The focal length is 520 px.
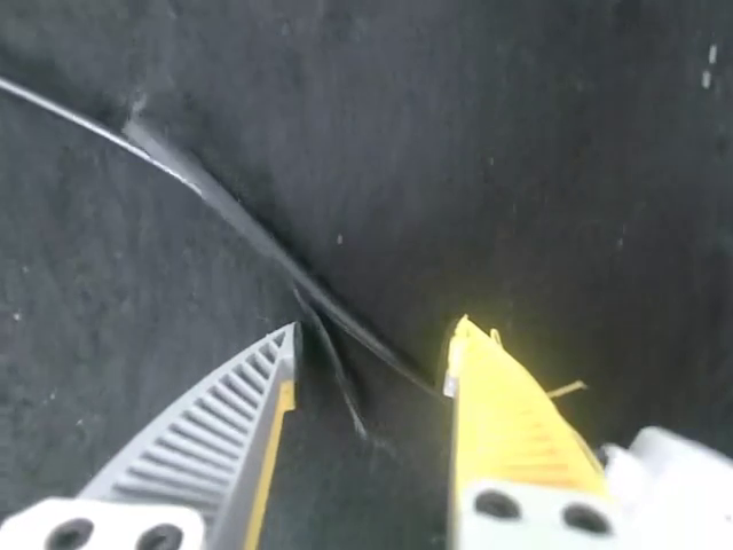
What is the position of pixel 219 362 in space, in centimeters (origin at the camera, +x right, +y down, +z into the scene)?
(-3.5, 2.5, 13.6)

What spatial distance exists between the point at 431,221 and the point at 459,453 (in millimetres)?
65

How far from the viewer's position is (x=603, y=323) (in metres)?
0.138

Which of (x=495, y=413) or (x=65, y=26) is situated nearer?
(x=495, y=413)

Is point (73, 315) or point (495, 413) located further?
point (73, 315)

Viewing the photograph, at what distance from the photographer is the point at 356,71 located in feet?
0.418

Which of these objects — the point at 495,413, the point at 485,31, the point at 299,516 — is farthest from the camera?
the point at 299,516

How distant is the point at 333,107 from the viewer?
0.129 meters

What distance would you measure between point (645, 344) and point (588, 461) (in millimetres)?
70

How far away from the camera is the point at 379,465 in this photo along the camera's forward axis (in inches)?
5.76

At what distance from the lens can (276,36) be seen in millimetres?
126

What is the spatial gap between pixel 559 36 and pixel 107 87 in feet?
0.361

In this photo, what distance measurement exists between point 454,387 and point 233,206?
68 mm

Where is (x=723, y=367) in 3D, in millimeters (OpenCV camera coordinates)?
(99, 27, 140)

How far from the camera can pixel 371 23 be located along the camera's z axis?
12.5 cm

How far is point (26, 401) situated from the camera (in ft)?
0.467

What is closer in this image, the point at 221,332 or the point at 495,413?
the point at 495,413

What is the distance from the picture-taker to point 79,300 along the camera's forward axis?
137mm

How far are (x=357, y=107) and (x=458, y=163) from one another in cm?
2.9

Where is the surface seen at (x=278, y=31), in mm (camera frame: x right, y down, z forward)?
(-18, -56, 126)

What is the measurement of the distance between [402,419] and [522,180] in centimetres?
7.1

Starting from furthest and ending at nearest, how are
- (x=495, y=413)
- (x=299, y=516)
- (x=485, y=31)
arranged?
(x=299, y=516) → (x=485, y=31) → (x=495, y=413)

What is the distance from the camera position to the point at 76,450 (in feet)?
0.474
